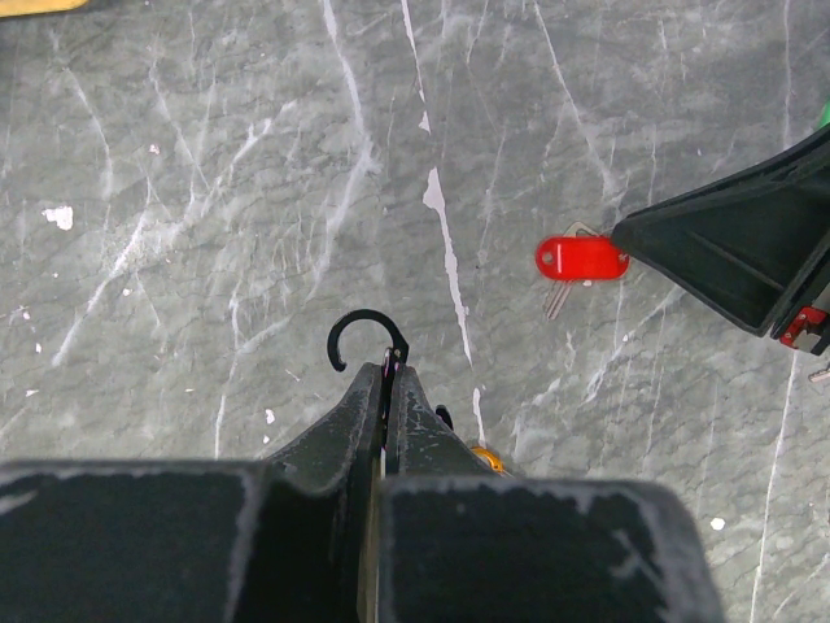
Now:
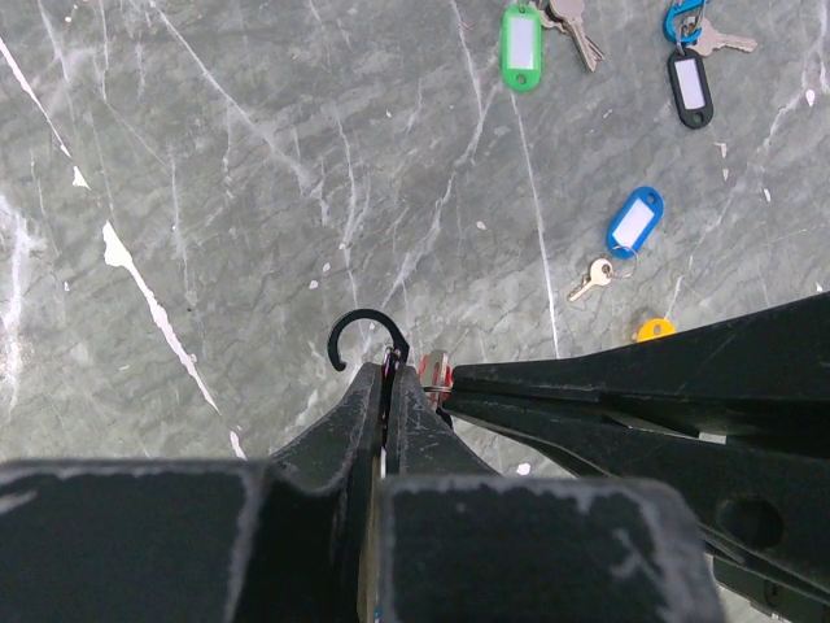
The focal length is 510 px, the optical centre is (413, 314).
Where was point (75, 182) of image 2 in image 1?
[421, 124]
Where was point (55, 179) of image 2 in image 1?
[406, 117]
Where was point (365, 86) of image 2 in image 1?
[686, 120]
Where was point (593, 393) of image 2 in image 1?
moved
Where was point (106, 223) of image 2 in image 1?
[434, 168]
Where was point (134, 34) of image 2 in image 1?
[508, 15]
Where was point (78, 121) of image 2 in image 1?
[440, 74]
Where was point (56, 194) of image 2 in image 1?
[403, 129]
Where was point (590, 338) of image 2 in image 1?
[819, 423]
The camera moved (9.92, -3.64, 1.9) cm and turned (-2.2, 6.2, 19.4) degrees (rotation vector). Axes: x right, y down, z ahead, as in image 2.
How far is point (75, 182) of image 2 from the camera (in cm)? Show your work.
Same point in image 1: (421, 124)
Lens distortion: small
Corrected for the turn = (421, 124) rotated by (2.2, -6.2, -19.4) degrees = (298, 117)
Disparity in x = 298 - 75 = 223 px
Pixels from centre = 298 - 413 = -115 px
Depth = (focal length * move right - pixels from centre * move ahead) / disparity = (510 * 9.92 - (-115) * 1.9) / 223 = (5059.2 - (-218.5)) / 223 = 5277.7 / 223 = 23.7 cm
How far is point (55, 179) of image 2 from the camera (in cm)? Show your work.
Same point in image 1: (406, 117)
Lens distortion: small
Corrected for the turn = (406, 117) rotated by (2.2, -6.2, -19.4) degrees = (280, 115)
Disparity in x = 280 - 55 = 225 px
Pixels from centre = 280 - 413 = -133 px
Depth = (focal length * move right - pixels from centre * move ahead) / disparity = (510 * 9.92 - (-133) * 1.9) / 225 = (5059.2 - (-252.7)) / 225 = 5311.9 / 225 = 23.6 cm
